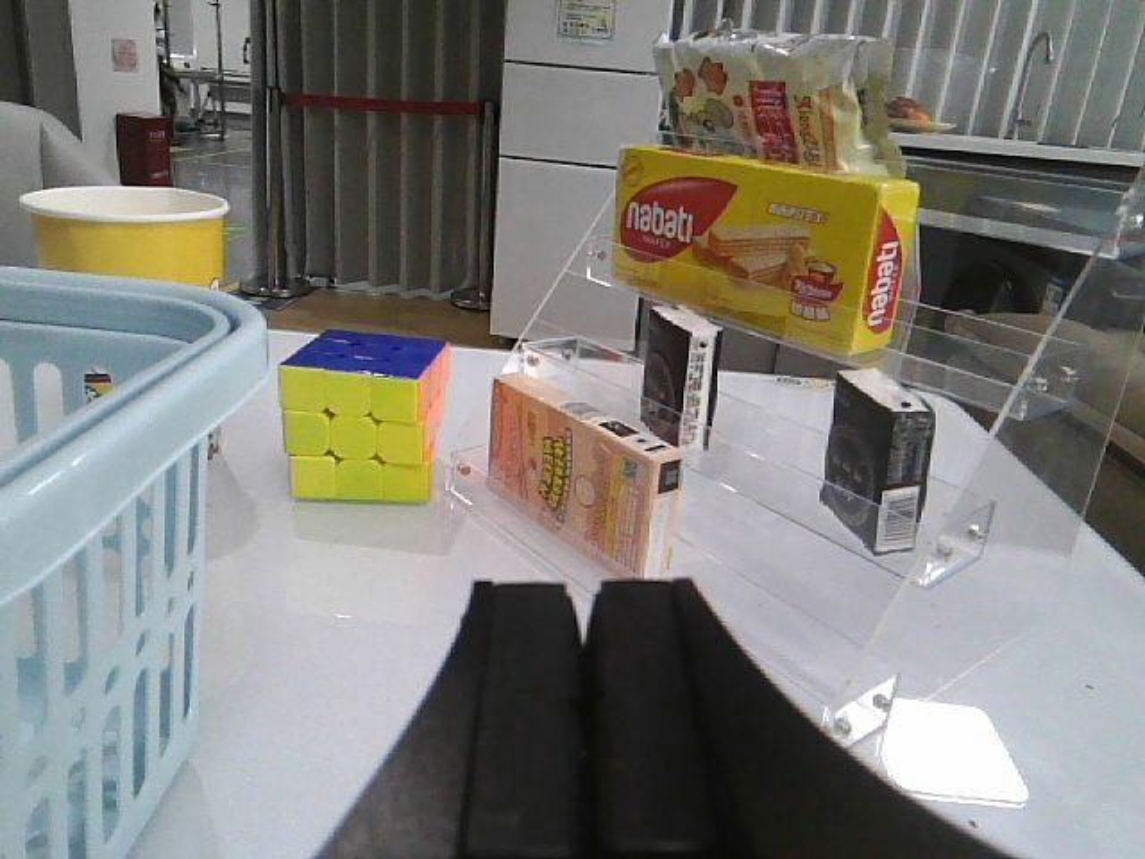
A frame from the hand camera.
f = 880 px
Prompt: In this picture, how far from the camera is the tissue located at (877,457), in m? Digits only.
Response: 0.40

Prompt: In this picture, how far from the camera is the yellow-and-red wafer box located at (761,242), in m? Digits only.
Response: 0.50

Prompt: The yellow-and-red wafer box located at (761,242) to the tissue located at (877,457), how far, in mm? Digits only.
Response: 158

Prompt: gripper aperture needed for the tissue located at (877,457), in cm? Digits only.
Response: 5

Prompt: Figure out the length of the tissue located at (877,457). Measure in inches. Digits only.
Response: 3

